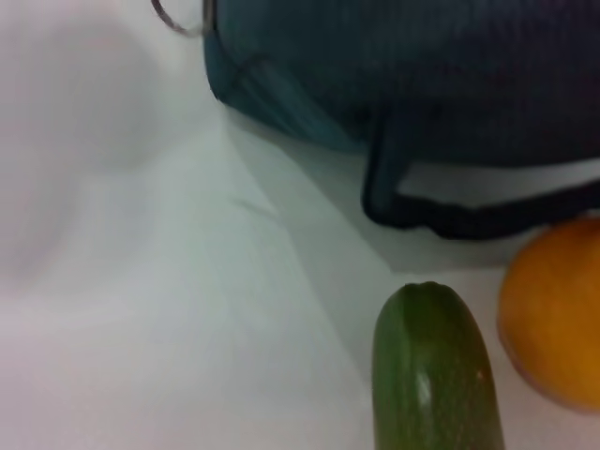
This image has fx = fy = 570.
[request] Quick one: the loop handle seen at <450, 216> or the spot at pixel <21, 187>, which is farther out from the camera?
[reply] The spot at pixel <21, 187>.
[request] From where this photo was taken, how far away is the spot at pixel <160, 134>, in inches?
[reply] 12.6 inches.
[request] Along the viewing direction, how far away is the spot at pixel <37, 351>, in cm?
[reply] 27.3 centimeters.
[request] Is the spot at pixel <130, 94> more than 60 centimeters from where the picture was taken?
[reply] No.
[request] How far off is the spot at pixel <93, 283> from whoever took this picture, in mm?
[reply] 285 millimeters.
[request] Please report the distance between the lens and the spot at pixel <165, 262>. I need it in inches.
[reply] 11.3 inches.
